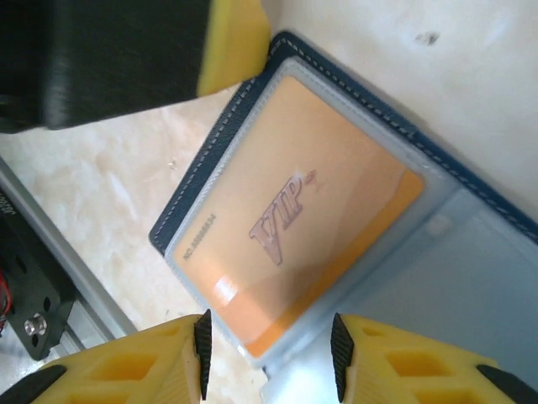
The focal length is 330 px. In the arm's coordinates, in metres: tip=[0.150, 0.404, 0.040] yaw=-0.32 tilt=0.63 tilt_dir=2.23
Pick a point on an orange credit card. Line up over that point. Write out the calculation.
Orange credit card: at (294, 227)
Where the gripper would land: (309, 299)
Error right in the image ≈ -0.006 m
Error up in the image ≈ 0.024 m
Image right, in the arm's axes = (cos(yaw), sin(yaw)) = (cos(-0.32), sin(-0.32)) = (0.949, -0.315)
Image up, in the arm's axes = (-sin(yaw), cos(yaw)) = (0.315, 0.949)
Move = error right × image right + error up × image up = -0.006 × (0.949, -0.315) + 0.024 × (0.315, 0.949) = (0.002, 0.025) m
Target = tip + move = (0.150, 0.404) + (0.002, 0.025) = (0.152, 0.429) m
Length of the move = √(0.002² + 0.025²) = 0.025 m
Lined up before moving (within 0.02 m)? 0.025 ≥ 0.02, so no
